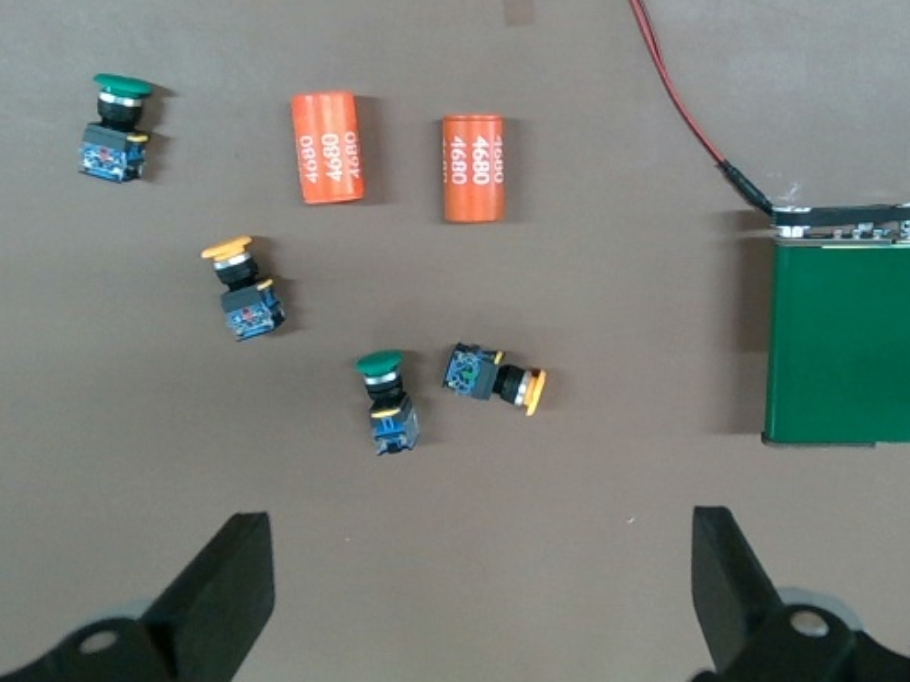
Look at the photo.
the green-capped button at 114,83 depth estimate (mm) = 536
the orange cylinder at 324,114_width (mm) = 45
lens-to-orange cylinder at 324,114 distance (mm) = 522
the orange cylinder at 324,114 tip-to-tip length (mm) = 81
